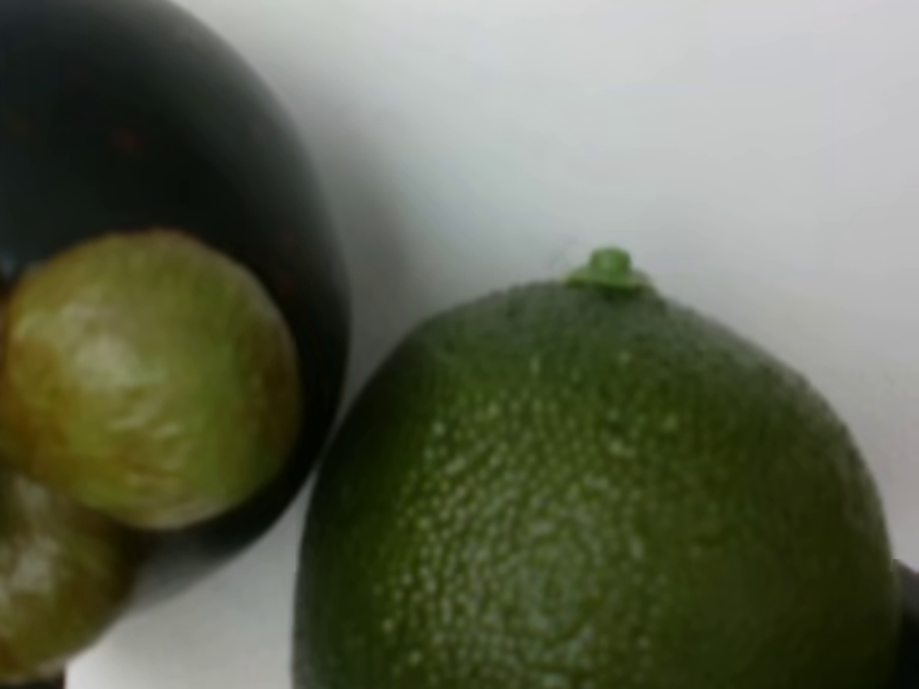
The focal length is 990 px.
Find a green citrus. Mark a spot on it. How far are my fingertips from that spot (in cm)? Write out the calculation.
Where the fingertips would meet: pixel (424, 586), depth: about 12.0 cm
Green citrus: pixel (595, 502), depth: about 7.7 cm
Ahead = object depth - fingertip depth = 7.7 - 12.0 = -4.3 cm
Right of the fingertips: about 1.2 cm
Down from the fingertips: about -1.7 cm
Distance = sqrt(ahead^2 + right^2 + down^2) = sqrt((-4.3)^2 + 1.2^2 + (-1.7)^2) = 4.8 cm
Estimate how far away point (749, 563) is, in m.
0.08
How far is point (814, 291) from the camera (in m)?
0.13
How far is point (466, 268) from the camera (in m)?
0.13
